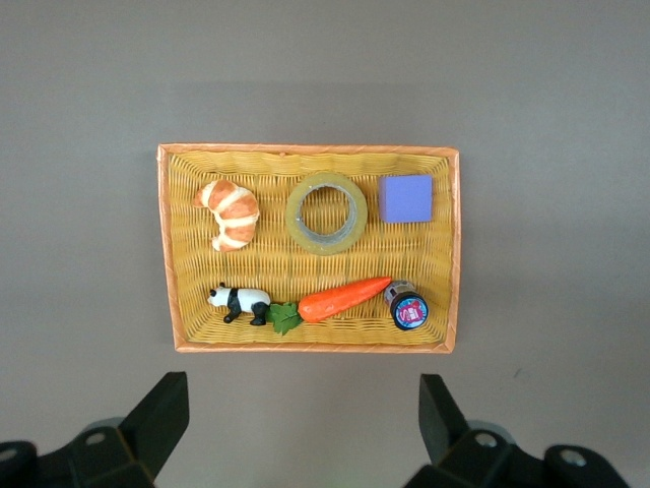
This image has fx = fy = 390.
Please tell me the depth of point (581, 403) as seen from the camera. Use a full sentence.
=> The camera is separated from point (581, 403) by 64.2 cm.
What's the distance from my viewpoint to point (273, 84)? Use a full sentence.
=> Point (273, 84) sits 55.4 cm from the camera.
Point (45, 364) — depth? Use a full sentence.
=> Point (45, 364) sits 61.1 cm from the camera.
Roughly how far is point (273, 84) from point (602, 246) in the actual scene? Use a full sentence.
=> A string stretched from point (273, 84) to point (602, 246) would measure 55.1 cm.
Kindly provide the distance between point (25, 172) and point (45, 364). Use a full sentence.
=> Taking depth into account, point (25, 172) and point (45, 364) are 29.5 cm apart.
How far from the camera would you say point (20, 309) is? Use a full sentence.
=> The scene depth at point (20, 309) is 59.6 cm.
